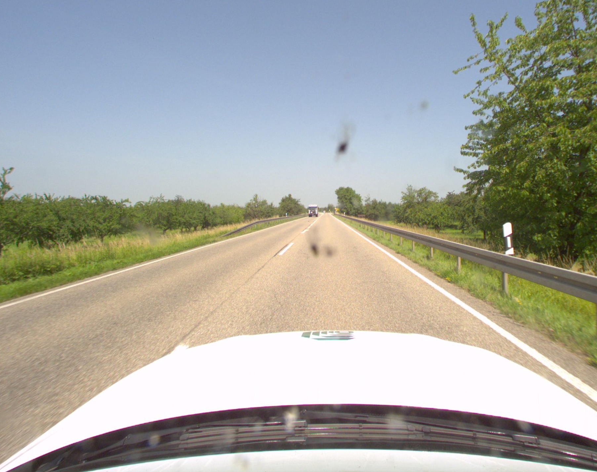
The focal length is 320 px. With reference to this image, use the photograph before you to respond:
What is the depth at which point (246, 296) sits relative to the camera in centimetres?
593

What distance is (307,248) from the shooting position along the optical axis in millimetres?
13195

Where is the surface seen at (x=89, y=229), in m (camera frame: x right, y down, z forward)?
(-18.02, -0.68, 29.36)

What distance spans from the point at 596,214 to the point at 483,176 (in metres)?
4.35

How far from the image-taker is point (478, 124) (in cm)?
1105

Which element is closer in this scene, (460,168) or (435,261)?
(435,261)

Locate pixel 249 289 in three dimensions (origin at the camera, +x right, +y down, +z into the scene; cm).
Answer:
(-93, 101, 642)

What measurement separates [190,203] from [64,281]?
55.7m

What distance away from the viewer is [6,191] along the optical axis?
75.8ft

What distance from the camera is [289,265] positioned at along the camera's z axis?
9.23m

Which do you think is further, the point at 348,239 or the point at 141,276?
the point at 348,239

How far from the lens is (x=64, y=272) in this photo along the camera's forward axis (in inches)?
368

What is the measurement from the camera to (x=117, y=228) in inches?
1256

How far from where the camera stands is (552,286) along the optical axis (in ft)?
13.6

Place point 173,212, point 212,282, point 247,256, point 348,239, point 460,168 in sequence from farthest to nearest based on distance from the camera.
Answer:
point 173,212 → point 348,239 → point 460,168 → point 247,256 → point 212,282

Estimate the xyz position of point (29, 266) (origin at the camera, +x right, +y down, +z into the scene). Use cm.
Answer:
(-736, 77, 953)

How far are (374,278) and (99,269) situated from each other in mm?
7206

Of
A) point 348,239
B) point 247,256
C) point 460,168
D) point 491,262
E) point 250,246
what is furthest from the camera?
point 348,239

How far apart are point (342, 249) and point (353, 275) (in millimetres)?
5081

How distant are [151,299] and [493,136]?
1047 cm

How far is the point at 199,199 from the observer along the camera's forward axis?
63.7 m

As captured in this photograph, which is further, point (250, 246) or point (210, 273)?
point (250, 246)

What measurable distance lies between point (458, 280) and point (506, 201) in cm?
442
